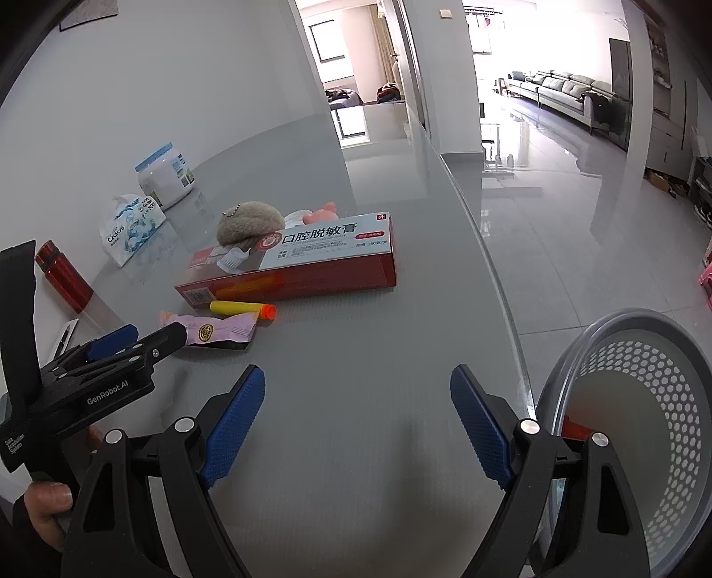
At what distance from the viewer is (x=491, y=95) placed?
3959 mm

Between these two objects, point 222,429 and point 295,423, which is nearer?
point 222,429

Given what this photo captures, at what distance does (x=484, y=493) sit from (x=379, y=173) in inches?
14.89

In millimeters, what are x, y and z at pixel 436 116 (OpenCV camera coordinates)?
(611, -1466, 1708)

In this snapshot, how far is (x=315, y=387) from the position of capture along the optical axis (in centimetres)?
17.0

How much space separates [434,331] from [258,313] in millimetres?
133

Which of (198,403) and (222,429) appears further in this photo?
(198,403)

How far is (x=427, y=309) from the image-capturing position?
0.624 ft

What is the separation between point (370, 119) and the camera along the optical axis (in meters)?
0.618

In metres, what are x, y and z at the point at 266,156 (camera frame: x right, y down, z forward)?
(-0.230, -0.372, 0.591)

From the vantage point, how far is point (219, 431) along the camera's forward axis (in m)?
0.071

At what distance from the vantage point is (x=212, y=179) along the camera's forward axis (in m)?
0.607

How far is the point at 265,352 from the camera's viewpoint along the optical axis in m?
0.196

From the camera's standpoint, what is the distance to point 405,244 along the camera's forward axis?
241 millimetres

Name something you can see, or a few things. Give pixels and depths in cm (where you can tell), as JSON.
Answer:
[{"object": "wrapper", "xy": [222, 331], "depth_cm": 19.4}, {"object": "grey perforated basket", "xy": [658, 400]}]

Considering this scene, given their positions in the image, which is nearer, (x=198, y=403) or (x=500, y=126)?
(x=198, y=403)

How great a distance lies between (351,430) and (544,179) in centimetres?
228.6

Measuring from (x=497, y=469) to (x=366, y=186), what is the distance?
0.340m
